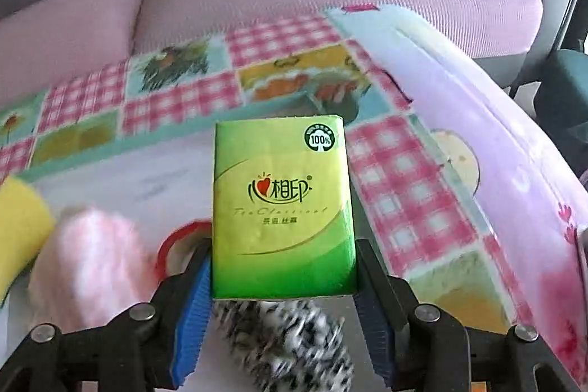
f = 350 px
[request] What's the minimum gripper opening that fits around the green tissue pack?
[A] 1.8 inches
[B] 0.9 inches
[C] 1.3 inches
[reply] A
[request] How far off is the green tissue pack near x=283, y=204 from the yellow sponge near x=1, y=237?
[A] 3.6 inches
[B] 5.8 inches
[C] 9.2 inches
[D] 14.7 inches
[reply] C
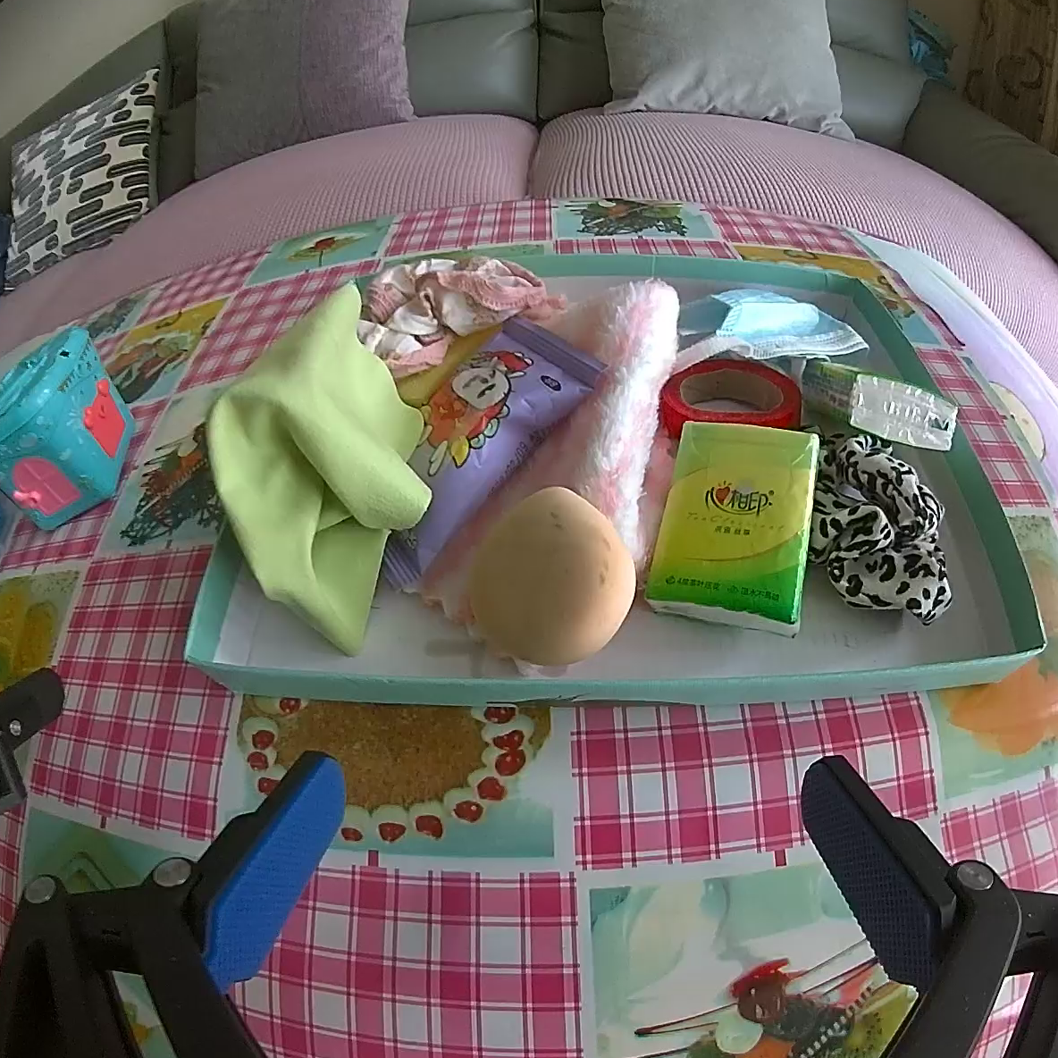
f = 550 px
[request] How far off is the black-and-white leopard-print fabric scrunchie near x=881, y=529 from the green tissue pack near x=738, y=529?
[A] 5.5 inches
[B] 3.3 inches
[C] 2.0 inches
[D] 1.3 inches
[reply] C
